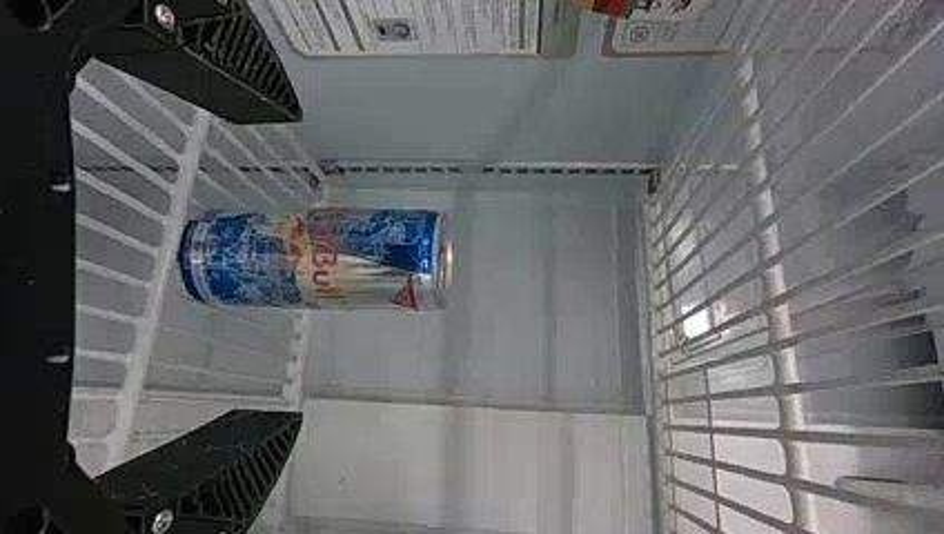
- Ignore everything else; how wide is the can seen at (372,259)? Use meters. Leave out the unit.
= 0.049
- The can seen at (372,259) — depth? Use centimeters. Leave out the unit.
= 23.1
